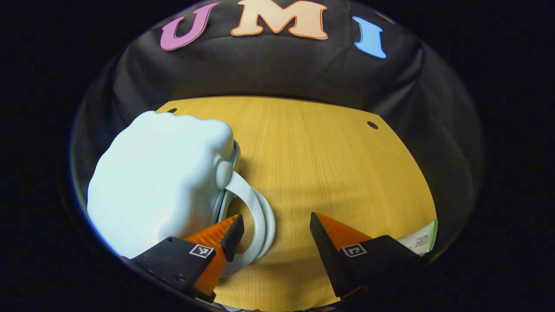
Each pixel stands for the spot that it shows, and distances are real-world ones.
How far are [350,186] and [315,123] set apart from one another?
25.3 cm

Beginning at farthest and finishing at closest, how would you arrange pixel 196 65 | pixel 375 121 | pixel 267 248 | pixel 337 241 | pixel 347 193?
pixel 375 121 → pixel 196 65 → pixel 347 193 → pixel 267 248 → pixel 337 241

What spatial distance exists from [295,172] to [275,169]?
0.132 feet

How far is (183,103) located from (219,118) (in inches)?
11.29

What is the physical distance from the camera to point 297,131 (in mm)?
382

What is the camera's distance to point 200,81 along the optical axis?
43.6 cm

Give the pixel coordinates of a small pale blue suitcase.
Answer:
(162, 177)

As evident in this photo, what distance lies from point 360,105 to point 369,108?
7.1cm

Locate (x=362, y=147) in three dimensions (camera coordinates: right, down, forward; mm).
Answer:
(258, -38, 363)

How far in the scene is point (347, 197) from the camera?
246 mm

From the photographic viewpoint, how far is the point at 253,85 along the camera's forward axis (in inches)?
19.14

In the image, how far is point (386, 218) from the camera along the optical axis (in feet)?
0.682

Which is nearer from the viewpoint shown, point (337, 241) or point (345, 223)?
point (337, 241)

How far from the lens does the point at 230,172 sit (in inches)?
6.67

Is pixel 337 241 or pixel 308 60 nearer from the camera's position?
pixel 337 241

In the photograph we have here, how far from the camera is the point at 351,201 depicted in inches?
9.49

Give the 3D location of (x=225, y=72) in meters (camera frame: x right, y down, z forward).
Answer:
(-0.204, -0.383, 0.420)

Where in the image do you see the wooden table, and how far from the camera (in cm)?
(329,173), 28.7 cm

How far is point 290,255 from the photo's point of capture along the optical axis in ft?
0.547
